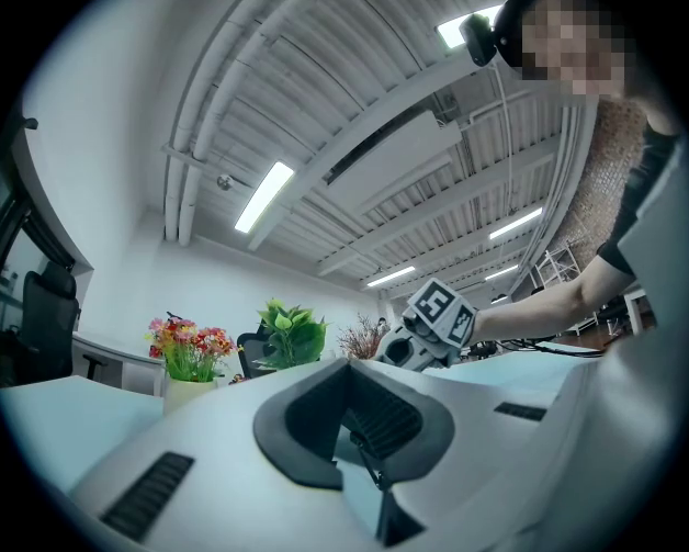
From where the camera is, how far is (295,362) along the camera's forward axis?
418 millimetres

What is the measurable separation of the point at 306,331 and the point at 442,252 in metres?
4.910

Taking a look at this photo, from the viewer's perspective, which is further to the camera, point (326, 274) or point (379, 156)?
point (326, 274)

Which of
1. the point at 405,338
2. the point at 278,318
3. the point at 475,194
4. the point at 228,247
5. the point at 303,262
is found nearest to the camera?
the point at 405,338

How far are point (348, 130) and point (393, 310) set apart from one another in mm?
5338

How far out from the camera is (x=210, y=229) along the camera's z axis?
2658 millimetres

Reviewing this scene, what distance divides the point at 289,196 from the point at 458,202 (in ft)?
9.559

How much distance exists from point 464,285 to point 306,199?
18.977ft

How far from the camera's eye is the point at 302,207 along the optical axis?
289.6 cm

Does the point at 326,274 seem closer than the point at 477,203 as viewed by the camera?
No

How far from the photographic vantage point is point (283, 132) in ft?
5.448

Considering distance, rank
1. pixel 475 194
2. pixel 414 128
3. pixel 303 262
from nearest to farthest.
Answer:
pixel 414 128 < pixel 475 194 < pixel 303 262

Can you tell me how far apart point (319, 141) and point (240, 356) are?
2.511m

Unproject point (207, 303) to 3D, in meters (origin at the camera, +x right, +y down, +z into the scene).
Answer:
(-2.415, 0.482, 2.424)

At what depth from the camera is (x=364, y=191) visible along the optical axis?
2.230 meters

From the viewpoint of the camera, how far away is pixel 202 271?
247.0cm

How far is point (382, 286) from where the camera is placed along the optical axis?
19.261ft

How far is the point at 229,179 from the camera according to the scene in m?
1.600

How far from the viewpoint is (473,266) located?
4.691 meters

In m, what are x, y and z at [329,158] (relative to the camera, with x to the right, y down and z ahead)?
(-0.182, -1.435, 1.770)

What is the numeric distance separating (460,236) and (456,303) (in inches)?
197.62

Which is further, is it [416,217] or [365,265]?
[365,265]

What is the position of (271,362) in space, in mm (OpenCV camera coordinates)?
(-181, 215, 364)
